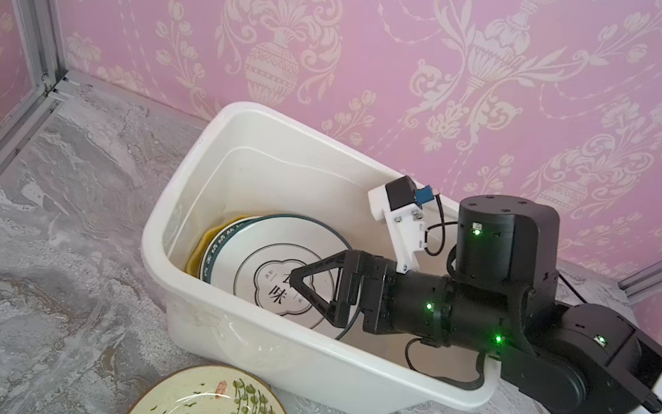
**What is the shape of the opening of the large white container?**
The opening is a rectangle with rounded corners.

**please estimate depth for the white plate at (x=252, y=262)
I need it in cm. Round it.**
around 47 cm

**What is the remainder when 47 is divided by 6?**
The remainder is 5.

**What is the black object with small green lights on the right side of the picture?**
It is a robotic arm with a gripper.

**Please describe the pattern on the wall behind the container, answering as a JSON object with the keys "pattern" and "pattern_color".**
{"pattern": "ornate floral", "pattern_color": "cream"}

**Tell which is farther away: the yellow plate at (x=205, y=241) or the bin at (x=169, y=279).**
the yellow plate

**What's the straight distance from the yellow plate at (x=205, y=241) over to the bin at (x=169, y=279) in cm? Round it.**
around 18 cm

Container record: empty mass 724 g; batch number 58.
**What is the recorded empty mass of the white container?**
724 g

